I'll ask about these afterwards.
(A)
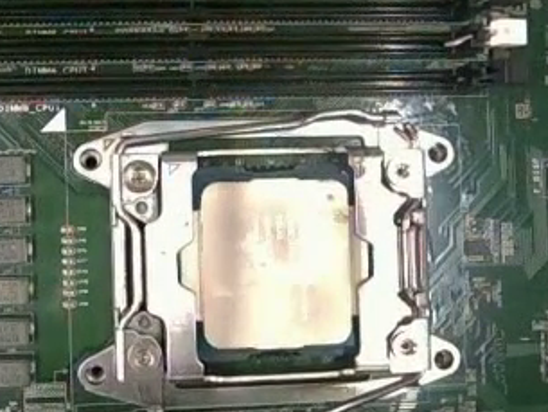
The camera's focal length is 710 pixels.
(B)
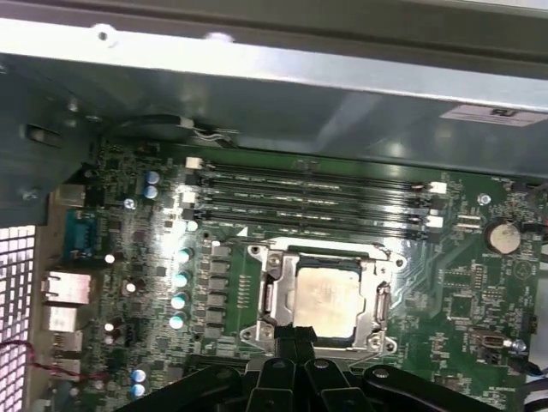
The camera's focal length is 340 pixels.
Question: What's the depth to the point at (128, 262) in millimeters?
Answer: Around 219 mm.

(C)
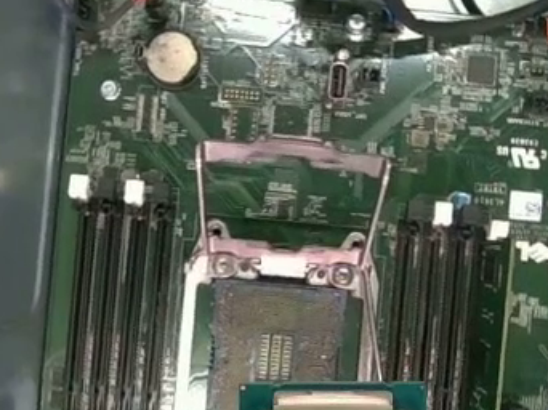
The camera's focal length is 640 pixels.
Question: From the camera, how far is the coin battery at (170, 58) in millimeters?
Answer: Around 251 mm.

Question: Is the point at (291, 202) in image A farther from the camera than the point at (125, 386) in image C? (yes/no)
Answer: No.

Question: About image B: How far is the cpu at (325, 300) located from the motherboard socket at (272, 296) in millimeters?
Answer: Around 34 mm.

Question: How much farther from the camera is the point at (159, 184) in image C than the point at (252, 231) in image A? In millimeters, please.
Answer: 50 mm.

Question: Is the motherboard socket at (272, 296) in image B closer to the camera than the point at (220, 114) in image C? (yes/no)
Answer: Yes.

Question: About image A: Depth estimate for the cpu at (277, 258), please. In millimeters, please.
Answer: Around 188 mm.

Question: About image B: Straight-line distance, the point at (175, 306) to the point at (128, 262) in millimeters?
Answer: Around 43 mm.

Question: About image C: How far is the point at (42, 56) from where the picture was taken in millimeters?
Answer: Around 234 mm.

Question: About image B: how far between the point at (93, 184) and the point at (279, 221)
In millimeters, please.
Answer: Around 122 mm.

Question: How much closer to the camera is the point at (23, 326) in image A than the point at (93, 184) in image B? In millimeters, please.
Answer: 42 mm.

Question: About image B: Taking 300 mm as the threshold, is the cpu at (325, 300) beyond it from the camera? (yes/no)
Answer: No.

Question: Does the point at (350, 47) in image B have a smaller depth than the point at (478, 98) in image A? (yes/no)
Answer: Yes.

